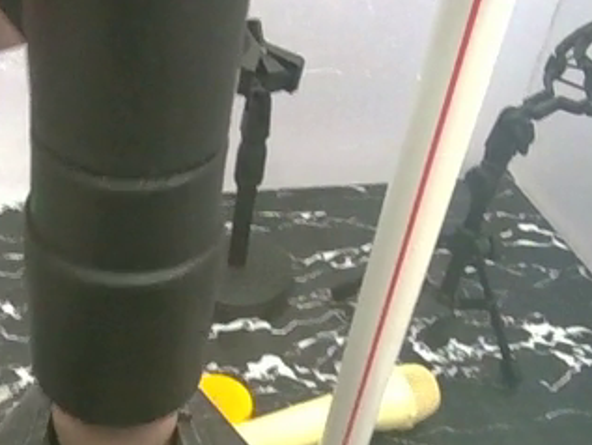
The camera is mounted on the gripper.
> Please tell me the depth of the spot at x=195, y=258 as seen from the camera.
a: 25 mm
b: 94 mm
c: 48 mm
b
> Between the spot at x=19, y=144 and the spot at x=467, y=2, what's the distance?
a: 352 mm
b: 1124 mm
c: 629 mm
c
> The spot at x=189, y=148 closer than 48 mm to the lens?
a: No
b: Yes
a
